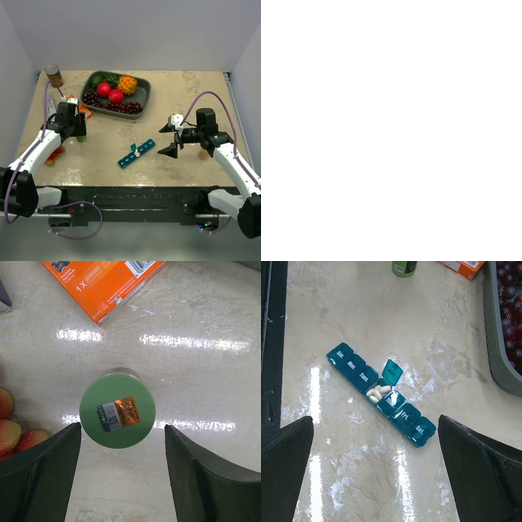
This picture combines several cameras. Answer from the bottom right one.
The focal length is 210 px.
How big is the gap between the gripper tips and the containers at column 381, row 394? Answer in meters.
0.177 m
